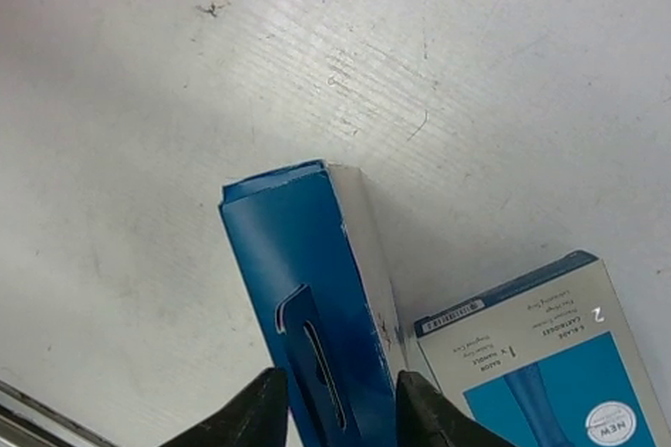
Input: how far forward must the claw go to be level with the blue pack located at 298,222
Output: 3.7 cm
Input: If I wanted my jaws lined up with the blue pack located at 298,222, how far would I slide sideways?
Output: left 0.9 cm
